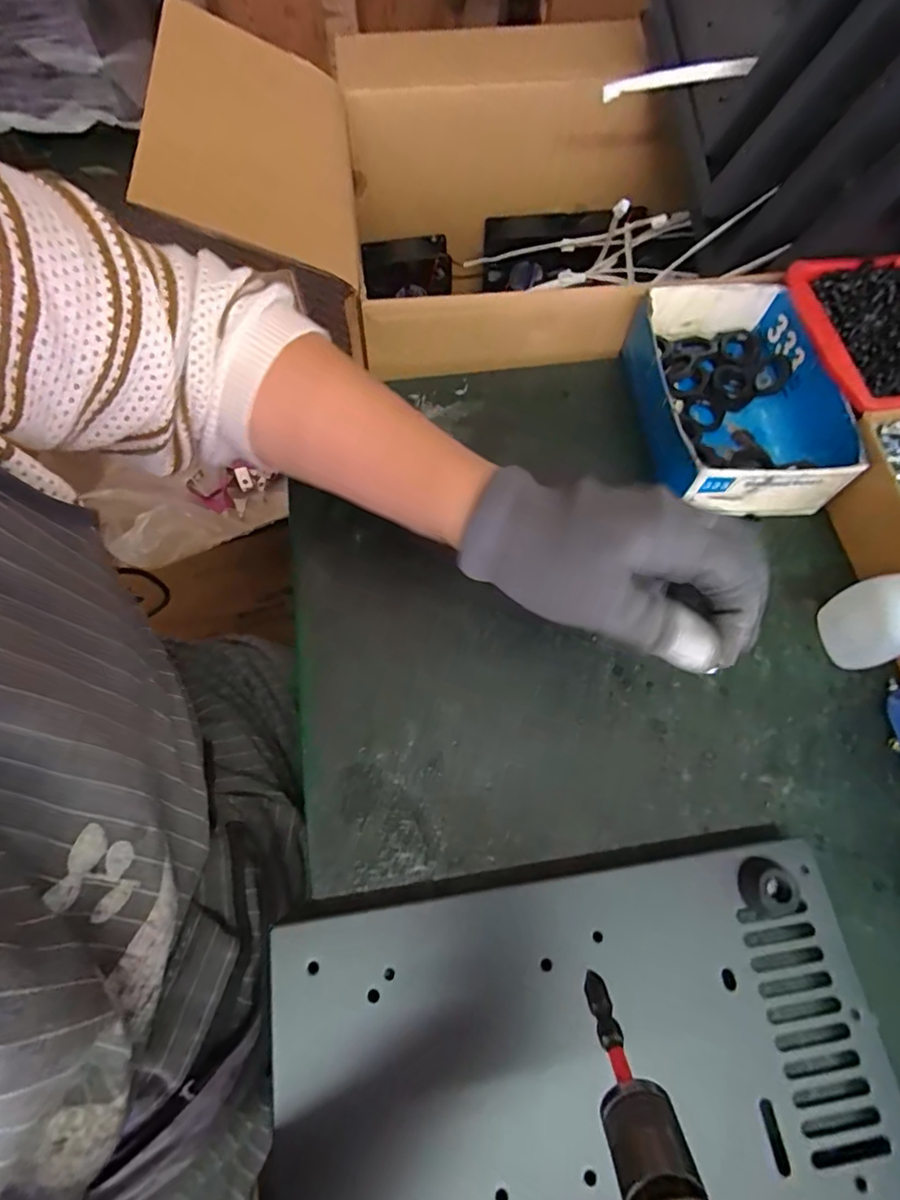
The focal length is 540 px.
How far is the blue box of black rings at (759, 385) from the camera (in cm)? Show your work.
Edges: (634, 405), (849, 405)
True size ~ 14.7 cm
Size in the image = 849 - 634 = 215 px
Distance = focal length * true size / size in the image = 540 * 14.7 / 215 = 36.9 cm
